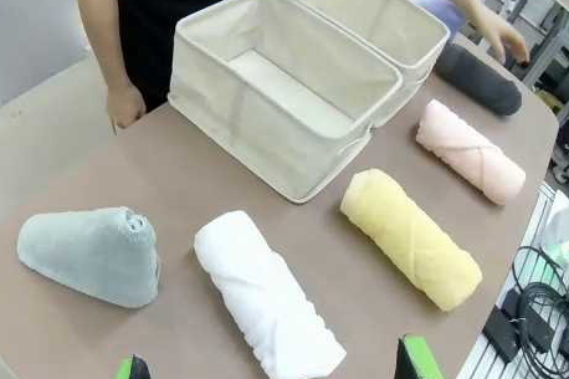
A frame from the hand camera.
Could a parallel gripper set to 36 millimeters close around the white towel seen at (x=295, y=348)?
no
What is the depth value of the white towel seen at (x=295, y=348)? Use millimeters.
approx. 460 millimeters
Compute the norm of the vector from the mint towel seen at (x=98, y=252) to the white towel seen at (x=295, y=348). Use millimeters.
approx. 224 millimeters
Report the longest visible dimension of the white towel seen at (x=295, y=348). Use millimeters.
approx. 208 millimeters
